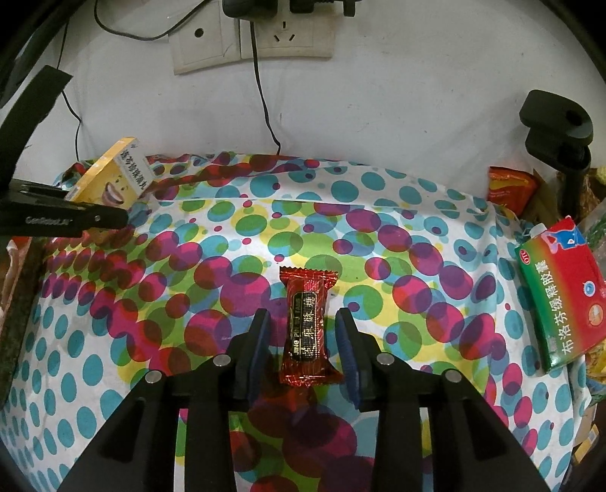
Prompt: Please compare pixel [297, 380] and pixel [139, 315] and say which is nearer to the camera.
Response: That's pixel [297, 380].

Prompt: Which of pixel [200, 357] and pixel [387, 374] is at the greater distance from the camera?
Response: Probably pixel [200, 357].

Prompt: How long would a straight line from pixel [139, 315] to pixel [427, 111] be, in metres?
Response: 0.296 m or so.

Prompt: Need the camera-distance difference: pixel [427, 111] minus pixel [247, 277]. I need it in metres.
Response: Around 0.027 m deeper.

